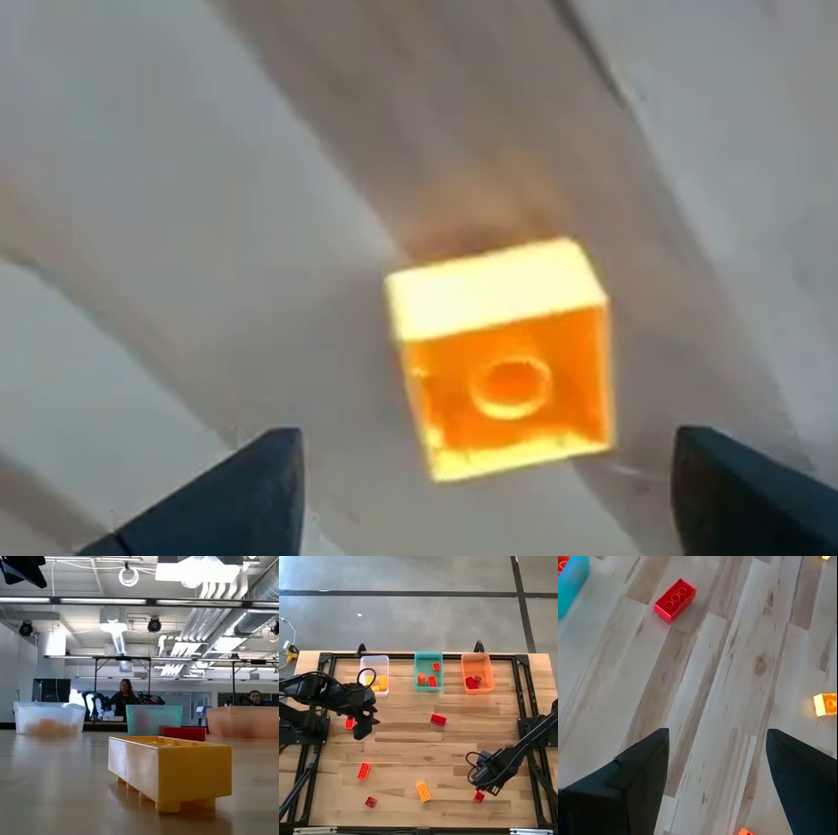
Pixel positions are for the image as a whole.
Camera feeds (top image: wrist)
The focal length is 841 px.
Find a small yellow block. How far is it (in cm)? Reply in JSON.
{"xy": [503, 358], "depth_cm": 13.3}
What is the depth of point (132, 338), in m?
0.150
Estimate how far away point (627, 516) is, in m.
0.189
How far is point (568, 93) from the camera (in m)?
0.133
